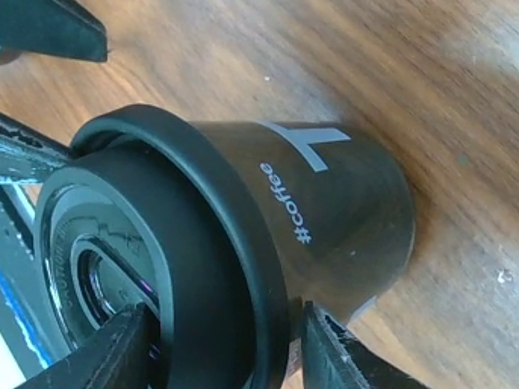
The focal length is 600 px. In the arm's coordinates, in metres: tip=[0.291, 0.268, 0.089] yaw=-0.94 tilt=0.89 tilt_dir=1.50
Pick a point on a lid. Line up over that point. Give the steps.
Lid: at (206, 267)
Where the gripper would land: (396, 235)
Gap right in the image ≈ 0.008 m (measured parallel to the ground, though from here the point appears left of the landing spot)
Gap up in the image ≈ 0.020 m (measured parallel to the ground, though from here the point appears below the landing spot)
Image right, in the arm's axes = (cos(yaw), sin(yaw)) = (cos(-0.94), sin(-0.94)) = (0.590, -0.808)
Image up, in the arm's axes = (-sin(yaw), cos(yaw)) = (0.808, 0.590)
Move = gap right · image right + gap up · image up = 0.008 · (0.590, -0.808) + 0.020 · (0.808, 0.590) = (0.021, 0.005) m
New position = tip + move = (0.291, 0.268) + (0.021, 0.005) = (0.312, 0.273) m
Length of the move = √(0.021² + 0.005²) = 0.022 m
Lined up before the move (within 0.02 m)? 0.022 ≥ 0.02, so no
